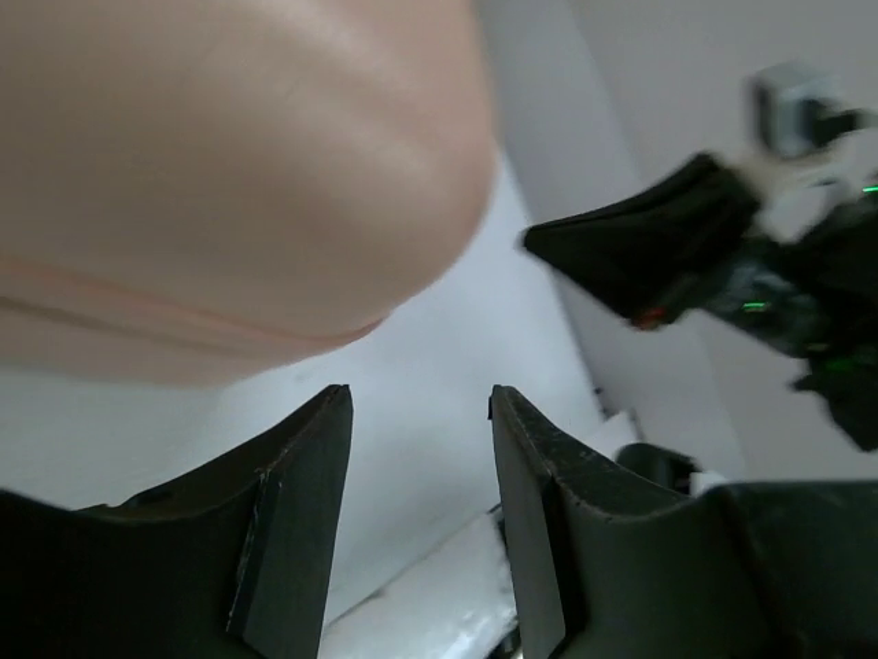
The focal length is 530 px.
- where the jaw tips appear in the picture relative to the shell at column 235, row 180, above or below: below
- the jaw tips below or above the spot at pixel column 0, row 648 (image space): above
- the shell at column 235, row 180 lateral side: left
